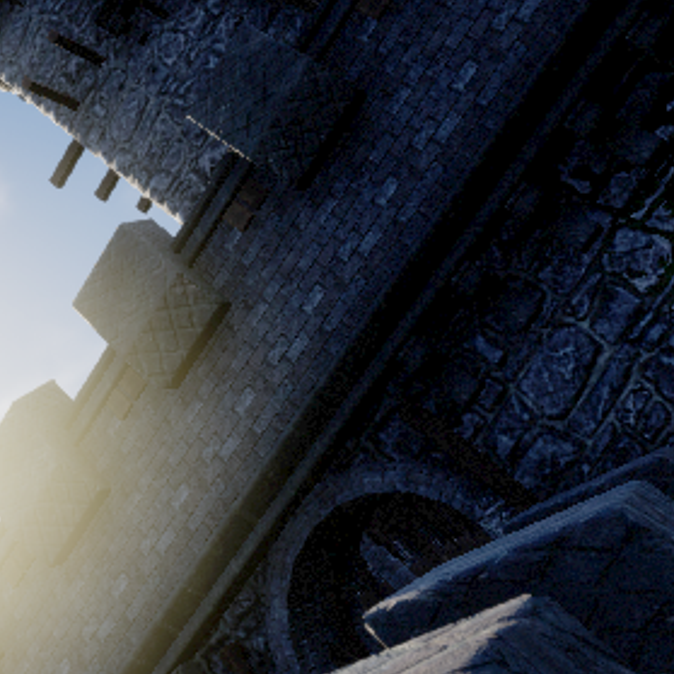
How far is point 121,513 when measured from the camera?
10.2 metres

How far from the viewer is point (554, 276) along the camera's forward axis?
344 inches

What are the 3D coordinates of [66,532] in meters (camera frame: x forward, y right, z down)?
(10.13, -3.60, 2.55)

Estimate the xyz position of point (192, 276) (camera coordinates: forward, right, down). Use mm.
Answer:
(9532, -1839, -775)

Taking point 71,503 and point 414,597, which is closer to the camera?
point 414,597

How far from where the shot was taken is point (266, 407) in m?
9.41

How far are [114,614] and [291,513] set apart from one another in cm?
278

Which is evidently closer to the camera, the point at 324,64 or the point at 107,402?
the point at 324,64

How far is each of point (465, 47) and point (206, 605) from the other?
7122mm

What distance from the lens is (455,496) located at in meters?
8.97

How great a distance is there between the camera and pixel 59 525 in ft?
33.2

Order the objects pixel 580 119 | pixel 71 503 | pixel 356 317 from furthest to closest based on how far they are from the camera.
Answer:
pixel 71 503
pixel 356 317
pixel 580 119

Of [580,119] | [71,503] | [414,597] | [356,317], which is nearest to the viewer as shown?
[414,597]

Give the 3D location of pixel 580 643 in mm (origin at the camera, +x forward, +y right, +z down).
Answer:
(2078, 524, 682)

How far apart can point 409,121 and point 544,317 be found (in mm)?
2531

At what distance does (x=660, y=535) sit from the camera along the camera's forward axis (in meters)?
3.82

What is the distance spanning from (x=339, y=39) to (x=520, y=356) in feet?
13.7

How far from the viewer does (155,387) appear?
32.9ft

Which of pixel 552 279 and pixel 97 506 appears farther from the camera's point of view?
pixel 97 506

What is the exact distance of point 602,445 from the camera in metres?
8.55

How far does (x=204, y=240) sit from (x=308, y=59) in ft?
8.57

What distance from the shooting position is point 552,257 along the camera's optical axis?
8.75m

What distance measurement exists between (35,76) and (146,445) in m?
12.4
